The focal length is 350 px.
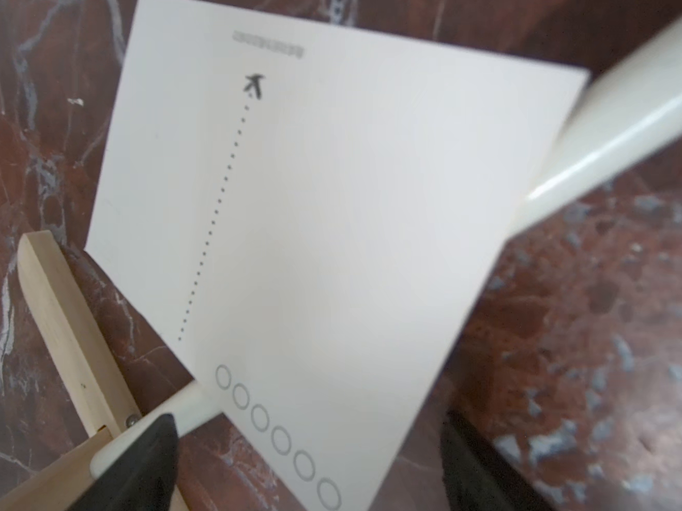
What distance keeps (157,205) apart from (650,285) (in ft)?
0.469

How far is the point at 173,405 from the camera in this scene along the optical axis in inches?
4.68

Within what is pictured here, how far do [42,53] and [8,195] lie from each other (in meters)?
0.087

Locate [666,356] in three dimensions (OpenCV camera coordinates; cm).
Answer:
(6.6, 1.9, 7.9)

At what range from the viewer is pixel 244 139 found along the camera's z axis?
0.337 feet

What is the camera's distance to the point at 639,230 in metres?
0.076

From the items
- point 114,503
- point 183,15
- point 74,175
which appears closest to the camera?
point 114,503

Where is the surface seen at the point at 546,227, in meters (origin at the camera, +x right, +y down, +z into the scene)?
(0.046, -0.006, 0.082)

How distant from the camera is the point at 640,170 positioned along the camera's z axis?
2.91 inches

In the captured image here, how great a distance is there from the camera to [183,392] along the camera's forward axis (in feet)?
0.394

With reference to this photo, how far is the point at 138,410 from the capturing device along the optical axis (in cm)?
16.8

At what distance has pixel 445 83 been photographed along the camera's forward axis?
77mm

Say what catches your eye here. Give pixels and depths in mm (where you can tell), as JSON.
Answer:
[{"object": "white dowel", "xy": [654, 86], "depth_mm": 54}, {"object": "cream postcard", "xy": [299, 247]}]

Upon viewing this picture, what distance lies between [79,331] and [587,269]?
202 millimetres

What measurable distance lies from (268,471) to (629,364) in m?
0.119

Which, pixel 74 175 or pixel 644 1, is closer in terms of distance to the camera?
pixel 644 1

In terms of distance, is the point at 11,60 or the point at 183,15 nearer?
the point at 183,15

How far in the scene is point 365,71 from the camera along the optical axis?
0.084 meters
